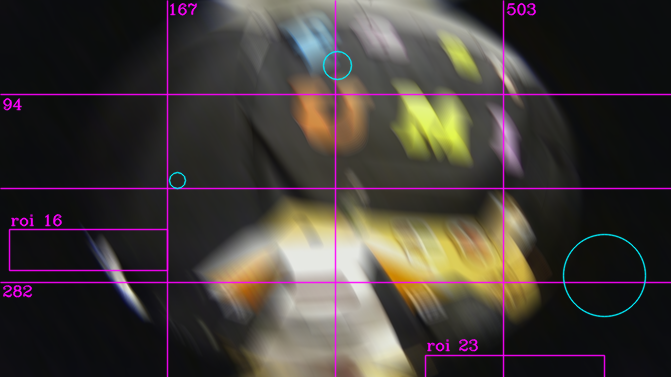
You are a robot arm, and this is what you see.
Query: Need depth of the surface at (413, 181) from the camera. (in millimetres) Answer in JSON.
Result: {"estimate_mm": 661}
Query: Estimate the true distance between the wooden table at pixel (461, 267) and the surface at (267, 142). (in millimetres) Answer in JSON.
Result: {"estimate_mm": 919}
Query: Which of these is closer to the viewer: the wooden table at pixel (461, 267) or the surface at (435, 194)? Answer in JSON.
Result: {"estimate": "wooden table at pixel (461, 267)"}
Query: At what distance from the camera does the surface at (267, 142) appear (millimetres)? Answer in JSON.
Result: {"estimate_mm": 682}
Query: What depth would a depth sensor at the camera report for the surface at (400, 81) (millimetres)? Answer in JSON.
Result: {"estimate_mm": 520}
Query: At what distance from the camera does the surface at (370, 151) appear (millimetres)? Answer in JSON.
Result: {"estimate_mm": 649}
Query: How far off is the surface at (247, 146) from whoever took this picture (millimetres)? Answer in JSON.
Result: {"estimate_mm": 685}
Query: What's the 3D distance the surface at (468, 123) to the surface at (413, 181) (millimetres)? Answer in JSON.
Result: {"estimate_mm": 427}
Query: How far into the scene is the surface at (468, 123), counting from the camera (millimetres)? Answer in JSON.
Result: {"estimate_mm": 510}
